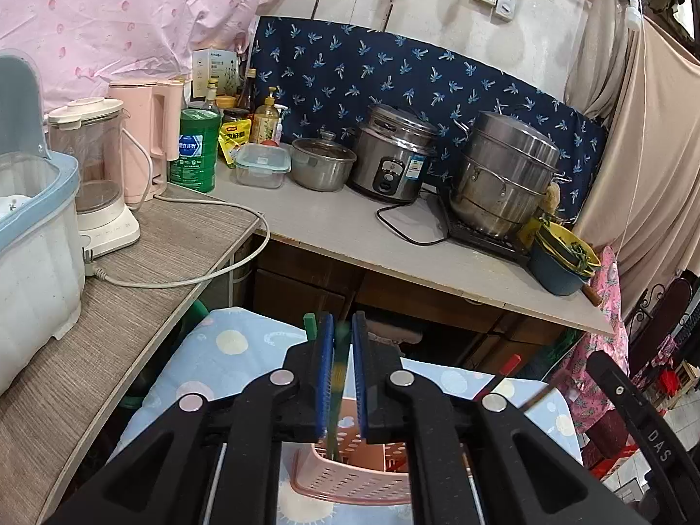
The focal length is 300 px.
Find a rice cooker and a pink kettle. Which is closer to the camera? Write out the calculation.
Rice cooker: at (394, 147), depth ≈ 78.0 cm
Pink kettle: at (151, 103), depth ≈ 41.5 cm
Compare the depths: 41.5 < 78.0
Closer: pink kettle
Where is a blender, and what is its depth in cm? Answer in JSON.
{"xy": [100, 204], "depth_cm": 36.3}
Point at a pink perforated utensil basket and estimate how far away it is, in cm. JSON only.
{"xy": [359, 482], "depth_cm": 19.0}
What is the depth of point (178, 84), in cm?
41.1
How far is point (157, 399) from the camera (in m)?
0.276
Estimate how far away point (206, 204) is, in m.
0.560
